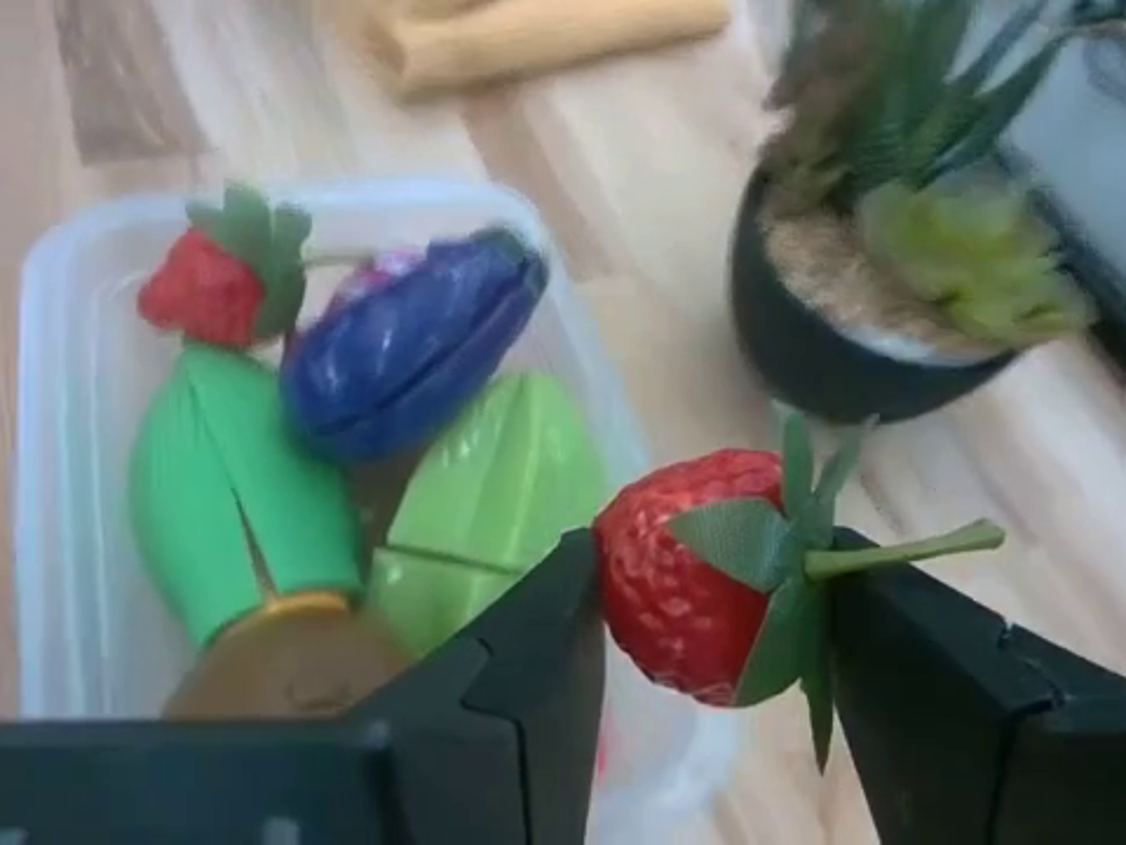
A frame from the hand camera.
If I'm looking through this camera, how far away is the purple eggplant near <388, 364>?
About 6.2 inches
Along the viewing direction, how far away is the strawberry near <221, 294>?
About 7.1 inches
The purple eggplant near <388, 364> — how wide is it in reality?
About 1.3 inches
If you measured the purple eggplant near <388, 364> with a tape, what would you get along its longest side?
About 2.8 inches
